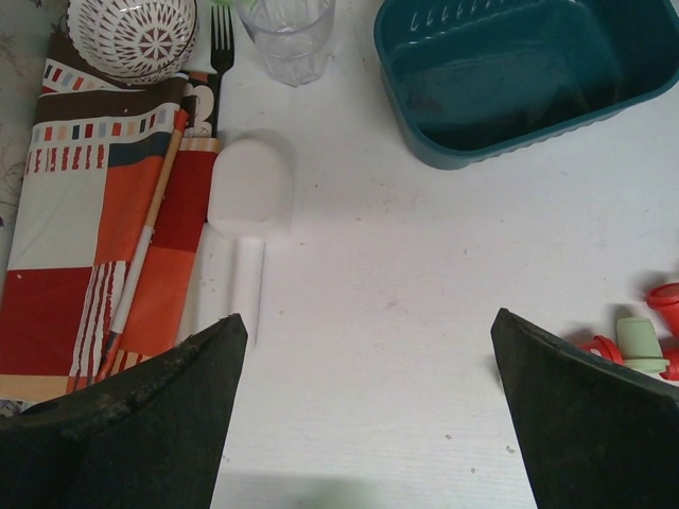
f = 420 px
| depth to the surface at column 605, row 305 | 14 in |
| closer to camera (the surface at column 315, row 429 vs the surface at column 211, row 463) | The surface at column 211, row 463 |
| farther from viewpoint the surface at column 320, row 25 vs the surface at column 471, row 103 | The surface at column 471, row 103 |
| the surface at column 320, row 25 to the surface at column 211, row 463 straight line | 13 in |
